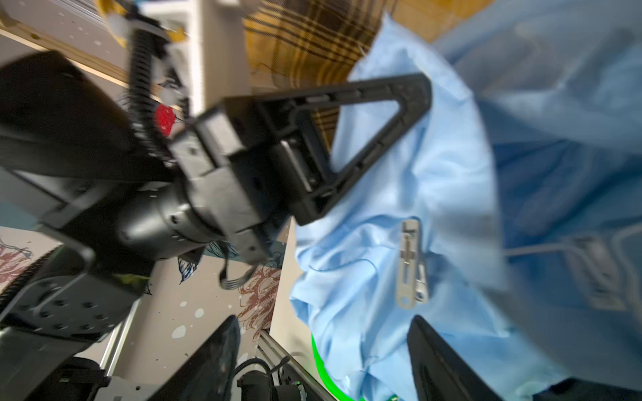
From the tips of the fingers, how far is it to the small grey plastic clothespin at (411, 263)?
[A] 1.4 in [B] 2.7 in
B
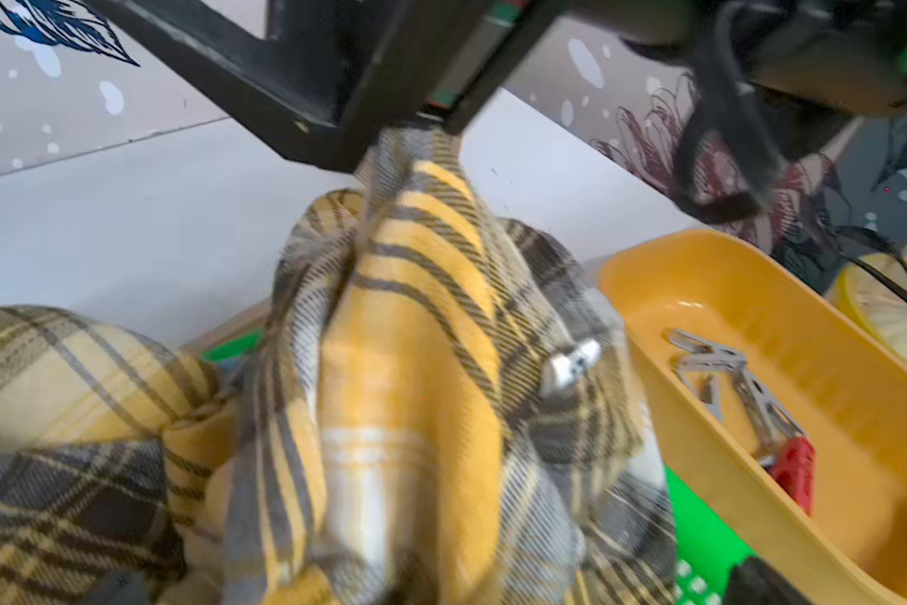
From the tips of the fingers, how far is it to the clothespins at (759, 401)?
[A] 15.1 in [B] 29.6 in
A
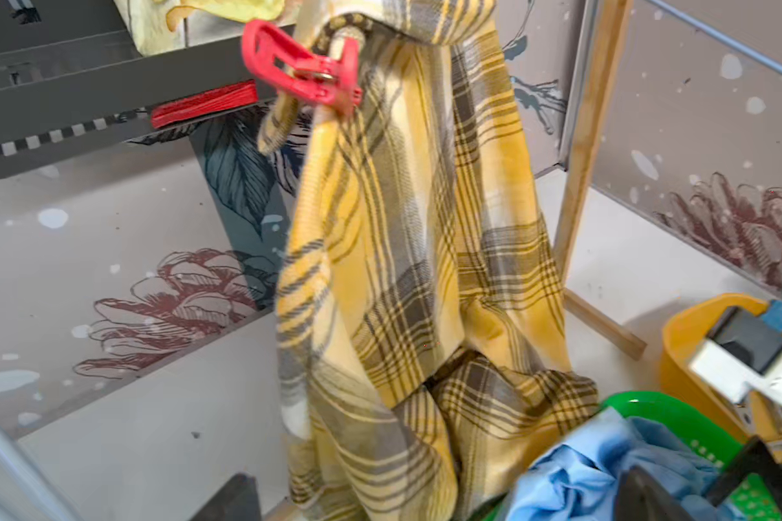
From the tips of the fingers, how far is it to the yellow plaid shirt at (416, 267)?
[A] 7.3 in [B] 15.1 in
A
